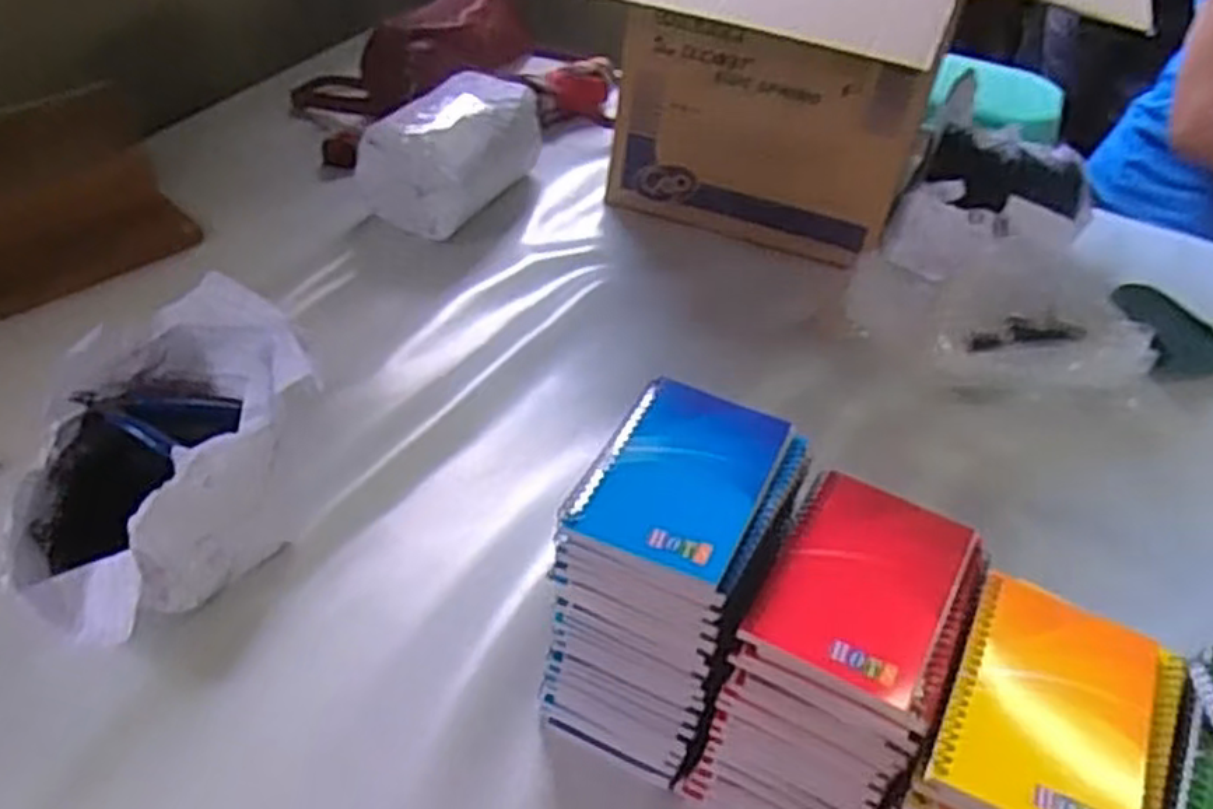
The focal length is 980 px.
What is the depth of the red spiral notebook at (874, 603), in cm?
49.8
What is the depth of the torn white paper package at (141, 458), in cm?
66.7
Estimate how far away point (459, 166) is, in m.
0.97
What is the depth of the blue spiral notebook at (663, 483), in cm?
51.9
